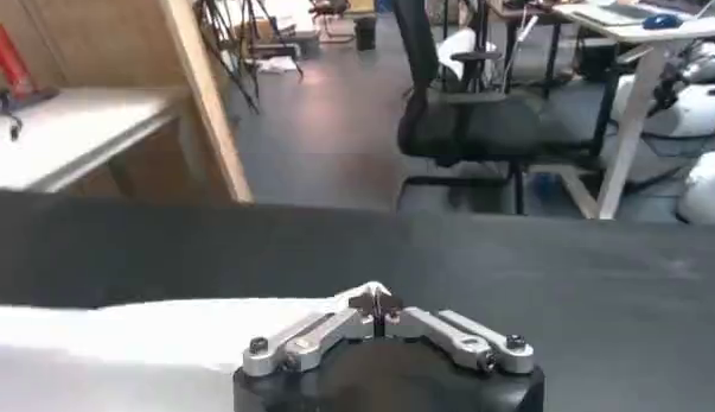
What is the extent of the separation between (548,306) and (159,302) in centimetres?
37.4

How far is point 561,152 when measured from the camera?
2.143 metres

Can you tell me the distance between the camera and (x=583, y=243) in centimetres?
40.0

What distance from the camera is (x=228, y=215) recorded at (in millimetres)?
521

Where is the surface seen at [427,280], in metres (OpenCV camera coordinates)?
(0.069, 0.073, 0.381)

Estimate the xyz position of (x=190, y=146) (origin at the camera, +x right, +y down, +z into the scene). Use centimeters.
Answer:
(-50.4, -17.8, 116.1)

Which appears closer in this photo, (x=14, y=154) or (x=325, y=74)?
(x=14, y=154)

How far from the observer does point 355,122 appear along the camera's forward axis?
3167mm

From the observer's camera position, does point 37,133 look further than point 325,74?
No

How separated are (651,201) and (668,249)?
167.7cm

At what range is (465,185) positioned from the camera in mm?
2140

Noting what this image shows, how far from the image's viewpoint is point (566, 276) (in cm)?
36.6

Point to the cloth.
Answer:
(152, 327)

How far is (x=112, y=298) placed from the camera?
0.406 meters

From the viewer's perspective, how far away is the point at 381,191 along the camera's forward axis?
2.234 meters

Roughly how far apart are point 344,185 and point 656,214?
153.6 cm

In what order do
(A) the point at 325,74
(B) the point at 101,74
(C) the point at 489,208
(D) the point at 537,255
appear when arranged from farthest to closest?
(A) the point at 325,74, (C) the point at 489,208, (B) the point at 101,74, (D) the point at 537,255

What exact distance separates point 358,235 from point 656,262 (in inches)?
11.71
